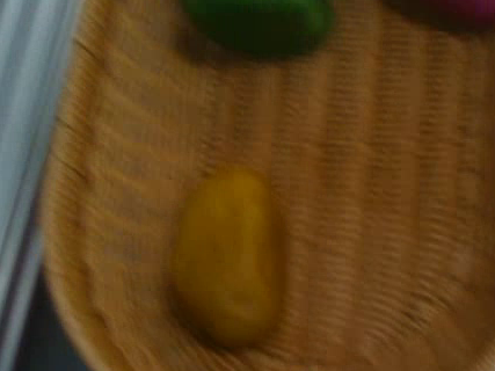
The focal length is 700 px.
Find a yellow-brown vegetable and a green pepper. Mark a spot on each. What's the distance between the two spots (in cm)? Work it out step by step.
Yellow-brown vegetable: at (228, 256), depth ≈ 37.4 cm
Green pepper: at (259, 19), depth ≈ 40.2 cm
Gap in the image plane ≈ 13.7 cm
Depth gap = 40.2 - 37.4 = 2.8 cm
Straight-line distance = √(gap in the image plane² + depth gap²) = √(13.7² + 2.8²) = 14.0 cm
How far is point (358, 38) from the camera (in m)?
0.431
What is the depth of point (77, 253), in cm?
38.1
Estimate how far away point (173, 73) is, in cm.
43.7
